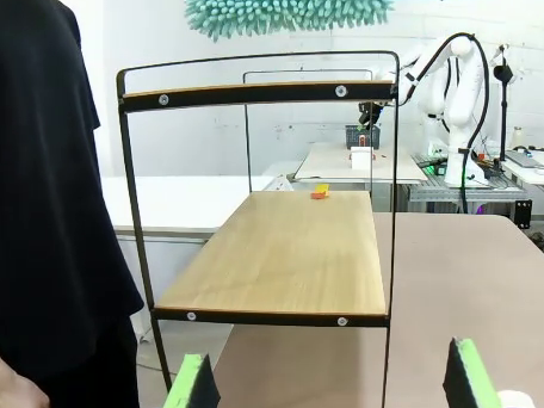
Depth estimate for the surface at (320, 174), please. No need to be exact. Answer in a sentence.
It's about 2.0 metres away.

Tell me if the surface at (195, 69) is farther away than the surface at (366, 172).
yes

How far into the scene is the surface at (212, 155), counting from the camera? No need to be exact. Tell me briefly.
Maybe 3.4 metres.

How far is the surface at (11, 7) from where the picture was taken? No need to be exact. Answer in a sentence.
Its depth is about 0.5 metres.

Figure out whether the surface at (109, 168) or the surface at (426, 17) is nearer the camera. Answer in a sentence.
The surface at (109, 168) is closest.

How far is the surface at (320, 174) located from the surface at (195, 69)? No need to be exact. Tell me briefly.
~1.5 metres

